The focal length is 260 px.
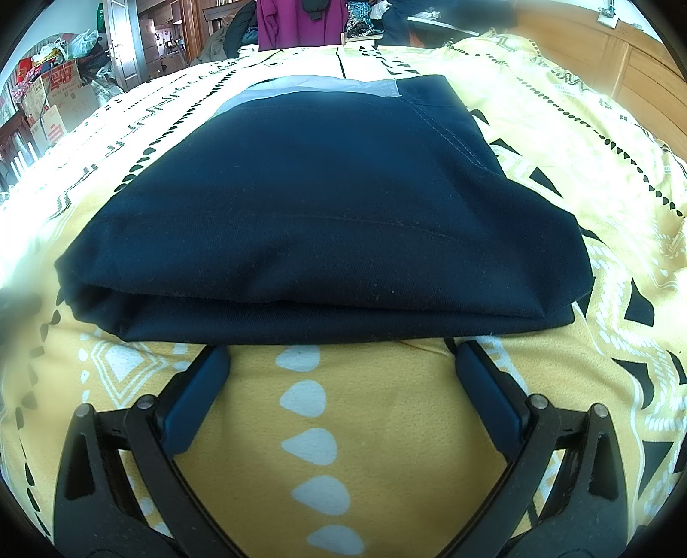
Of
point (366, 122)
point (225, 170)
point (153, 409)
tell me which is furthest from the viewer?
point (366, 122)

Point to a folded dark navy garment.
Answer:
[326,206]

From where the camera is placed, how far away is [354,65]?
422 mm

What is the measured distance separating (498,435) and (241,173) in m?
0.143

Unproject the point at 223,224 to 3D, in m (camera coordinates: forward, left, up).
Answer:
(0.082, 0.037, 0.017)

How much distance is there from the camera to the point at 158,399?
2.39 inches

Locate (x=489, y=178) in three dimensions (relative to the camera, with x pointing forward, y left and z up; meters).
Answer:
(0.116, -0.081, 0.051)

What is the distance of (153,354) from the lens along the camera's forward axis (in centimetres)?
9.7

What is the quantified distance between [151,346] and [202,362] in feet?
0.137

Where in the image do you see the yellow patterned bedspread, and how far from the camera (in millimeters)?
(378, 429), 81 millimeters

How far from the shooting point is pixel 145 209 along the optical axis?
88 mm

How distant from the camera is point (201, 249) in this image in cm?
7.8

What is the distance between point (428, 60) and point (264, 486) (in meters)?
0.842

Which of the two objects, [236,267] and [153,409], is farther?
[236,267]

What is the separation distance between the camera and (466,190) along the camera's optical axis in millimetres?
119

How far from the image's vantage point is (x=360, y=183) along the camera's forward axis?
109mm

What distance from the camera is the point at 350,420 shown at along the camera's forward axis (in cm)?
8.3

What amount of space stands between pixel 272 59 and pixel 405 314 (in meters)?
0.917

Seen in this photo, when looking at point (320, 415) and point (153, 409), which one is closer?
point (153, 409)
